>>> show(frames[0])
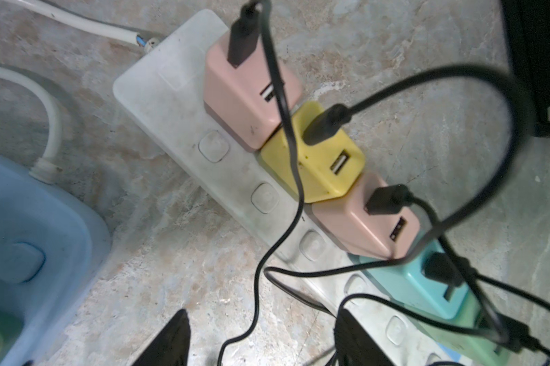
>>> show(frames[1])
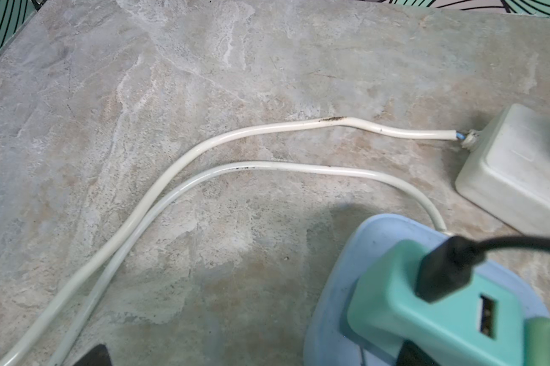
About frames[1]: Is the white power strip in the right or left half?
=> right
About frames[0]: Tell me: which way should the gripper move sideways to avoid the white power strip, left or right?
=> right
